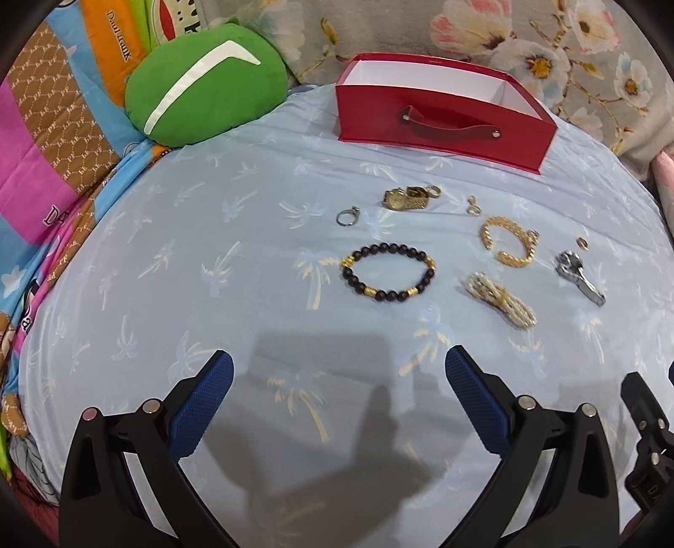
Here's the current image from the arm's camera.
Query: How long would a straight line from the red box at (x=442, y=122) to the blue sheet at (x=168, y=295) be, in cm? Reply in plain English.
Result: Going straight from the red box at (x=442, y=122) to the blue sheet at (x=168, y=295) covers 38.1 cm.
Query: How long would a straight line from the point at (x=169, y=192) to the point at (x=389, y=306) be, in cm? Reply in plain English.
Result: Going straight from the point at (x=169, y=192) to the point at (x=389, y=306) covers 34.2 cm.
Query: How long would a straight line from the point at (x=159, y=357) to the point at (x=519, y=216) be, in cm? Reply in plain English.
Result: Going straight from the point at (x=159, y=357) to the point at (x=519, y=216) covers 38.0 cm.
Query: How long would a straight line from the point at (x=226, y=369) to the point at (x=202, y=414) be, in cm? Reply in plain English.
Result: Going straight from the point at (x=226, y=369) to the point at (x=202, y=414) covers 2.8 cm.
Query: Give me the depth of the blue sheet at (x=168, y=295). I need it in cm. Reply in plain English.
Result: The blue sheet at (x=168, y=295) appears at a camera distance of 20.2 cm.
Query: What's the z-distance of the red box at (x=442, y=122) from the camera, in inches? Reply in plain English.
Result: The estimated depth of the red box at (x=442, y=122) from the camera is 11.3 in.
